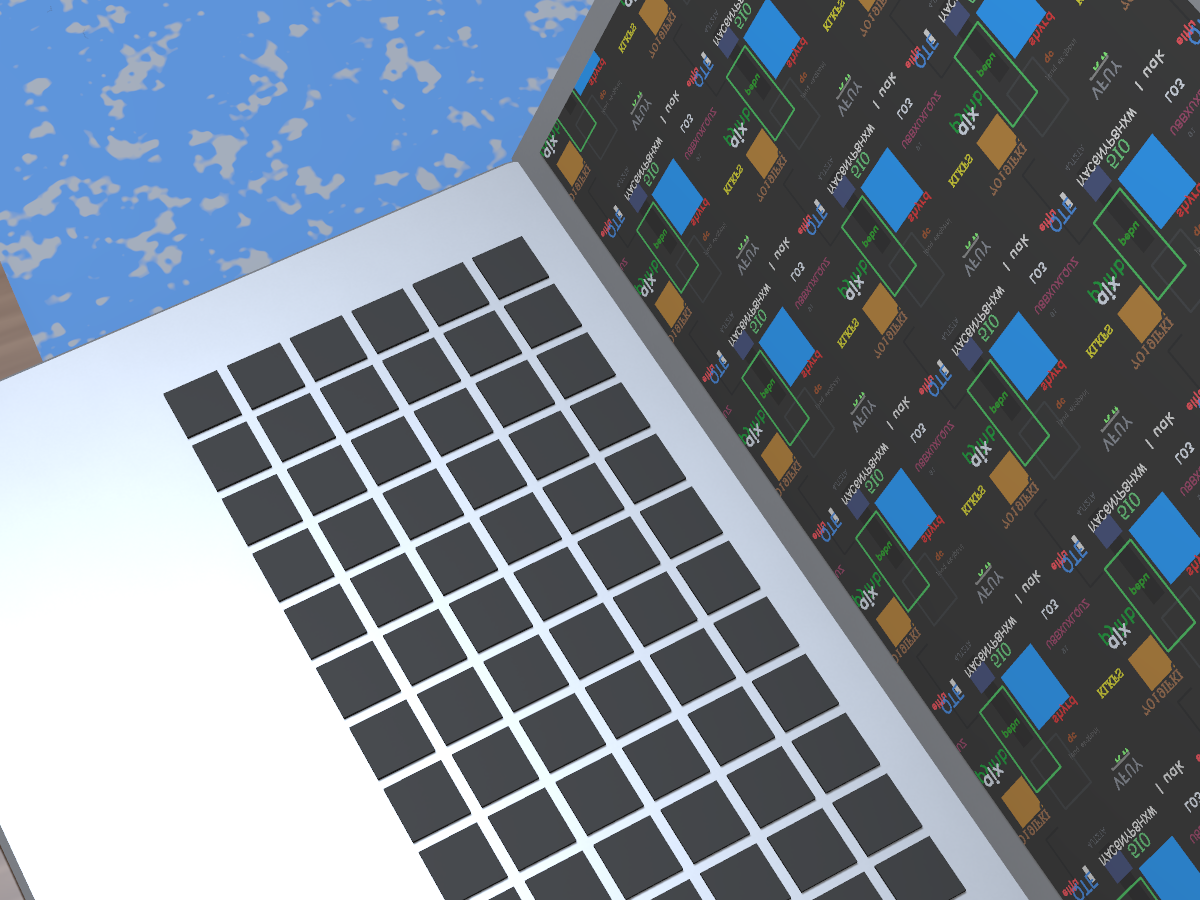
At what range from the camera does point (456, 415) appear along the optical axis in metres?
0.640

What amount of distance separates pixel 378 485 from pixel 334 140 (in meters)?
0.132

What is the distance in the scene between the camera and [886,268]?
0.580m

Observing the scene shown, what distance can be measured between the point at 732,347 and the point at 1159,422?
0.138m

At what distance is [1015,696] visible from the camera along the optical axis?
56.5 cm

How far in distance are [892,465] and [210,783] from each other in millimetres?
186

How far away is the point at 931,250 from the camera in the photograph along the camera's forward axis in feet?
1.862

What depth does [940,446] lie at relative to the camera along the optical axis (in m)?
0.573

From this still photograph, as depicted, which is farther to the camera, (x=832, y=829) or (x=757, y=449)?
(x=757, y=449)

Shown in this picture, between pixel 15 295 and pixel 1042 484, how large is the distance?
0.304 meters

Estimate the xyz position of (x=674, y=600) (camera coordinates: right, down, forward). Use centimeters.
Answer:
(1.9, 3.9, 61.1)

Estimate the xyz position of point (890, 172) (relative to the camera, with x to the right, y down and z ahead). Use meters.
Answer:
(0.071, -0.068, 0.574)

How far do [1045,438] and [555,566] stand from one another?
0.138 metres

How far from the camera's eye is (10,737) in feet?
1.932

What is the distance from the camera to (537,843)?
575 mm

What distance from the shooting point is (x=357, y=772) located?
1.920 feet

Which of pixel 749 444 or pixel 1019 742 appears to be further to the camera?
pixel 749 444

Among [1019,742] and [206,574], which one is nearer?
[1019,742]

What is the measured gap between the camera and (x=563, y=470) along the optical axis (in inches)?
24.90

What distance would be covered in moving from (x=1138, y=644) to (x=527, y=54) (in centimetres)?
29.3

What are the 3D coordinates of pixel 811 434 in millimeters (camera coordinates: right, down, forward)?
(54, -4, 607)
